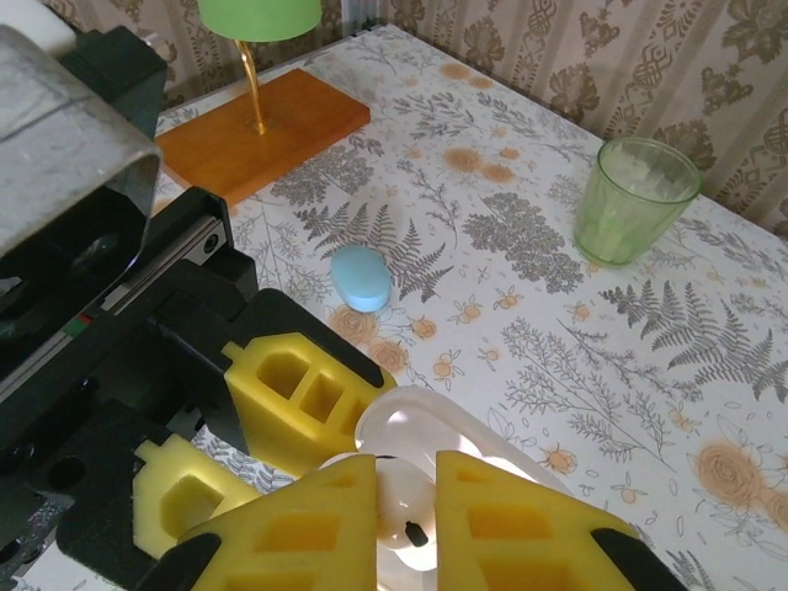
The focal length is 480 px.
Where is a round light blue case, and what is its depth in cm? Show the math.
Location: (360, 271)
Opposite edges: (361, 245), (361, 310)
Size in the image = 310 - 245 = 65 px
True size ≈ 5.6 cm
Distance from the camera = focal length · true size / size in the image = 480 · 5.6 / 65 = 41.4 cm
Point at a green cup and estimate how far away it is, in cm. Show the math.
Location: (644, 181)
Opposite edges: (593, 169), (663, 231)
Size in the image = √((663 - 593)² + (231 - 169)²) = 94 px
True size ≈ 7.7 cm
Distance from the camera = focal length · true size / size in the image = 480 · 7.7 / 94 = 39.3 cm
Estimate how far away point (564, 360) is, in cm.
38.1
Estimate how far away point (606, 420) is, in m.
0.352
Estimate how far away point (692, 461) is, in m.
0.338
